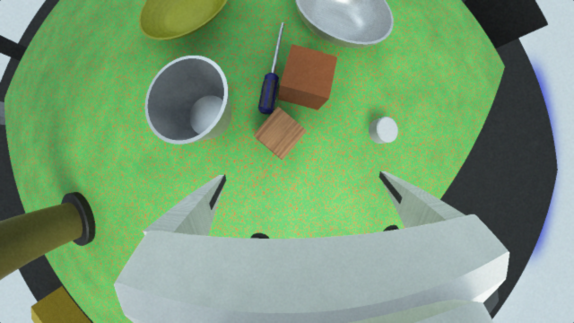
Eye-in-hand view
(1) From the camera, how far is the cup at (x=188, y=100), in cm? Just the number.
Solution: 20.9
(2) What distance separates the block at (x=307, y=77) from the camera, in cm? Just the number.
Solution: 18.7
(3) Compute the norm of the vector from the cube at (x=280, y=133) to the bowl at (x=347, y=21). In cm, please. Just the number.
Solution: 20.1
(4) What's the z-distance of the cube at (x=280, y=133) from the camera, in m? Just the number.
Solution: 0.197
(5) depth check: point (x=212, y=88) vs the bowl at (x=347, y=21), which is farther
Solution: bowl at (x=347, y=21)
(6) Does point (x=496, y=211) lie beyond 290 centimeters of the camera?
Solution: No
